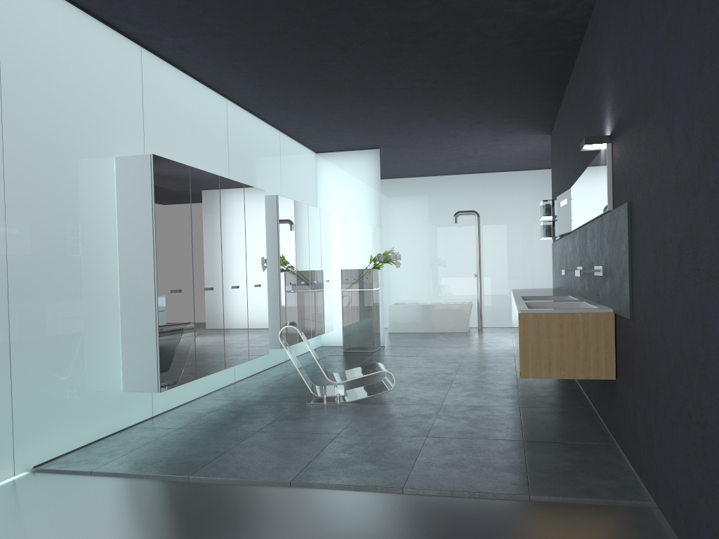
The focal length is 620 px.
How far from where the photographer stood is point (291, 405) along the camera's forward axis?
6776mm

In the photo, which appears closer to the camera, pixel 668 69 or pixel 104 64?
pixel 668 69

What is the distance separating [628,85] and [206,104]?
16.8 feet

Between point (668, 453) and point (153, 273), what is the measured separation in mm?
4426

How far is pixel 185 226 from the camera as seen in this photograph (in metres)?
6.31

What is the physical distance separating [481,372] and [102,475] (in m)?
5.40

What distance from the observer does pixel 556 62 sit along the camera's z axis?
23.5ft

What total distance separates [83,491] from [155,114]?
3.94m

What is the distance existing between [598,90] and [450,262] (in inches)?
391

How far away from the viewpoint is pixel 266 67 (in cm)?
706

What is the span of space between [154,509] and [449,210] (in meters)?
12.4

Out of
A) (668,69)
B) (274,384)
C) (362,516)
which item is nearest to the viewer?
(668,69)

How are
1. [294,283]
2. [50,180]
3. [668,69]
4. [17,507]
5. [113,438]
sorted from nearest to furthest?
[668,69] < [17,507] < [50,180] < [113,438] < [294,283]

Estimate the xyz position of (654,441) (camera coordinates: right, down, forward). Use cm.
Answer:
(175, 94, 369)

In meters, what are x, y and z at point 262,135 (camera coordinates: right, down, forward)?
(-1.47, -2.23, 9.43)

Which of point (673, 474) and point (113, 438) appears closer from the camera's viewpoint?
point (673, 474)

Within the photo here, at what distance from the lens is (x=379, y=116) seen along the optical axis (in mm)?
9420

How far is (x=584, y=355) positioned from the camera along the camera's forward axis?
16.2 feet

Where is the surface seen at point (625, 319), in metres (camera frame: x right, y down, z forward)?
(1.93, 0.27, 4.52)

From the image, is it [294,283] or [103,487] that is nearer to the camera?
[103,487]

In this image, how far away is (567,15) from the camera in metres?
5.83

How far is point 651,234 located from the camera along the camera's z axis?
364 cm

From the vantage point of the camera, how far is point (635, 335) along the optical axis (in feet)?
13.7
